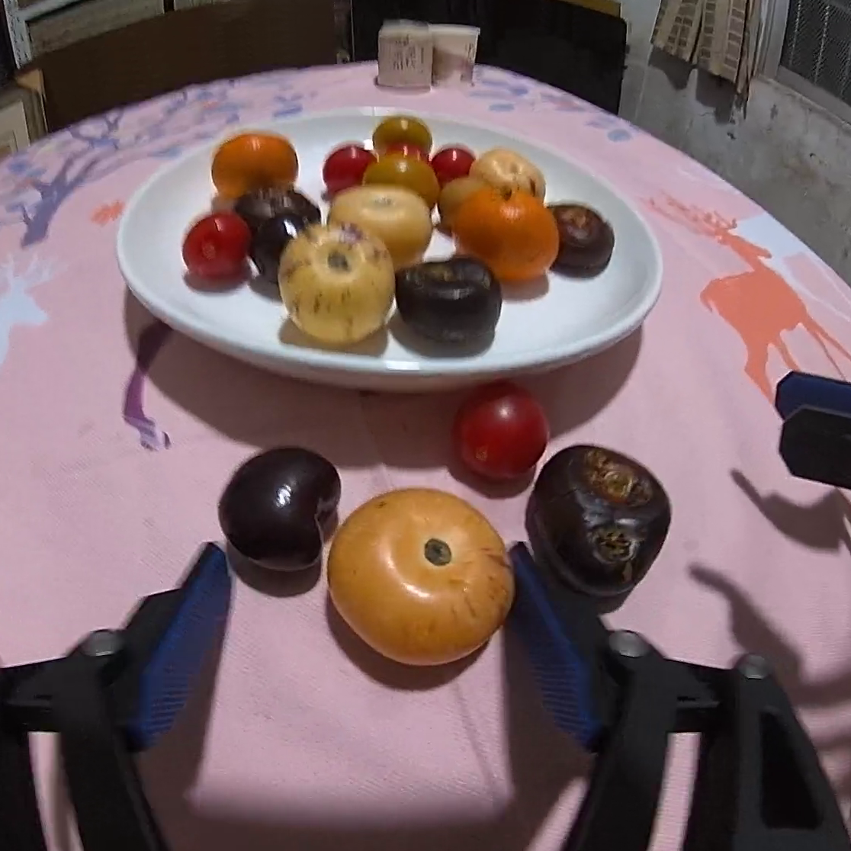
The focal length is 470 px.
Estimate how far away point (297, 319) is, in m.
0.149
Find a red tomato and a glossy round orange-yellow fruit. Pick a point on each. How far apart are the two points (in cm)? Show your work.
Red tomato: at (499, 420), depth ≈ 12.9 cm
Glossy round orange-yellow fruit: at (419, 571), depth ≈ 9.6 cm
Offset across the image ≈ 4.2 cm
Depth offset = 12.9 - 9.6 = 3.3 cm
Total distance = √(offset across the image² + depth offset²) = √(4.2² + 3.3²) = 5.3 cm
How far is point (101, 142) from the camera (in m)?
0.383
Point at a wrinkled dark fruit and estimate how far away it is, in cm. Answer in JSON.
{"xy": [597, 509], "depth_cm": 11.2}
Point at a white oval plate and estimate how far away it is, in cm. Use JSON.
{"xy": [554, 323], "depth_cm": 17.8}
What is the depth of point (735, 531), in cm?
12.7
